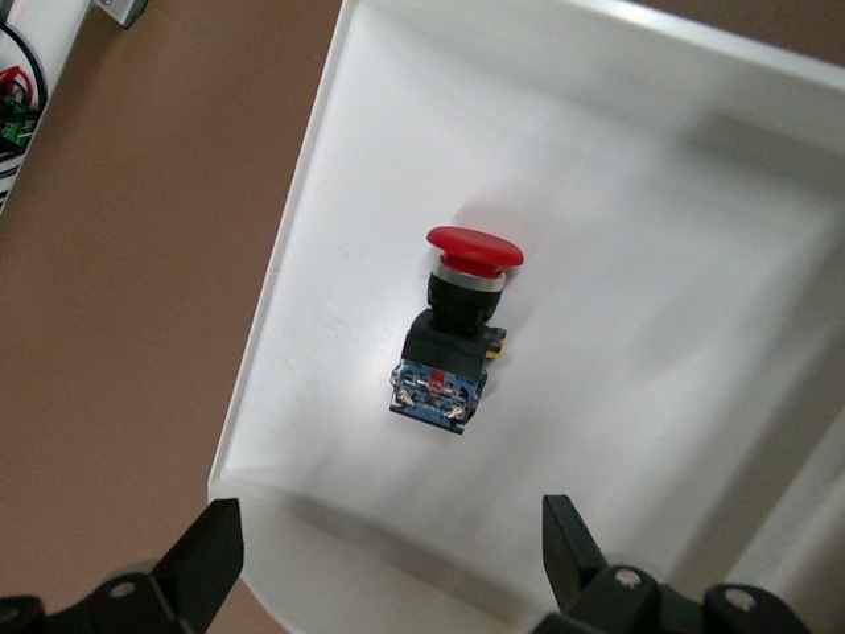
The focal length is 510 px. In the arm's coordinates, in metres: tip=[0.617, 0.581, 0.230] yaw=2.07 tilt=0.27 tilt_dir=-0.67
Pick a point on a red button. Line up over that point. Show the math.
Red button: at (456, 338)
Where the gripper would land: (431, 431)
Offset right in the picture ~ 0.010 m
Offset up in the picture ~ 0.041 m
Picture right, in the arm's axes = (cos(yaw), sin(yaw)) = (cos(2.07), sin(2.07)) = (-0.479, 0.878)
Picture up, in the arm's axes = (-sin(yaw), cos(yaw)) = (-0.878, -0.479)
Move = offset right * picture right + offset up * picture up = 0.010 * (-0.479, 0.878) + 0.041 * (-0.878, -0.479) = (-0.041, -0.011) m
New position = tip + move = (0.617, 0.581) + (-0.041, -0.011) = (0.576, 0.570) m
Distance to move = sqrt((-0.041)**2 + (-0.011)**2) = 0.042 m
Lined up already (within 0.02 m)? 0.042 >= 0.02, so no
